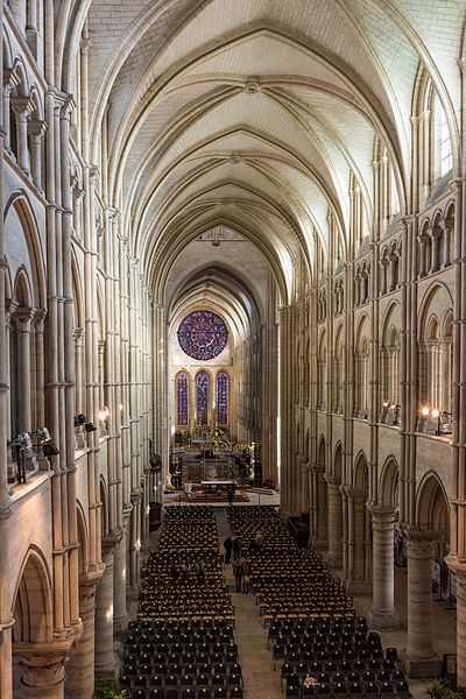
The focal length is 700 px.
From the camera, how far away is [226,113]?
33656 mm

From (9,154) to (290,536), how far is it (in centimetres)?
3598

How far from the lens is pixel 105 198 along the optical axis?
22.2 m

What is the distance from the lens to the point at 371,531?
34469 millimetres

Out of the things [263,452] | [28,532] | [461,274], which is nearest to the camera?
[28,532]

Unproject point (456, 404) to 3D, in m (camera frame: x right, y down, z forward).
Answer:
(6.21, 1.54, 19.42)

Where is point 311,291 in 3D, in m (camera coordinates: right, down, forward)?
(4.85, -3.56, 43.06)

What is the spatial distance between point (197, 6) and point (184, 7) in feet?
1.33

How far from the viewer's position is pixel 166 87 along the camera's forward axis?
82.7 ft

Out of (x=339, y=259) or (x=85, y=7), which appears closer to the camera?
(x=85, y=7)

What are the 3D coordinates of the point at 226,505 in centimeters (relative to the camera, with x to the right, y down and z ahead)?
(-53, 1284, 5766)

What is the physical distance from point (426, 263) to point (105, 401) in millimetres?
11507

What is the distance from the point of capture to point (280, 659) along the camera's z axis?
24.7 metres

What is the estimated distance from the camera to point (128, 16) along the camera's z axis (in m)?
19.4

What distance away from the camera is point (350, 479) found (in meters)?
32.5

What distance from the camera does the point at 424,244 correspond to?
23.5 m

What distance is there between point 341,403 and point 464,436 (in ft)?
53.2

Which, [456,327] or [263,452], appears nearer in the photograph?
[456,327]

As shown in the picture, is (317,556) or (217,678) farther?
(317,556)

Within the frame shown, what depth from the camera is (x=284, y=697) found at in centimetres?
2152

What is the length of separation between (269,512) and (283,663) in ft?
92.1

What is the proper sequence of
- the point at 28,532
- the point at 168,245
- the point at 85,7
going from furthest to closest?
1. the point at 168,245
2. the point at 85,7
3. the point at 28,532

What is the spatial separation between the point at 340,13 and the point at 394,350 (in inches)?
483
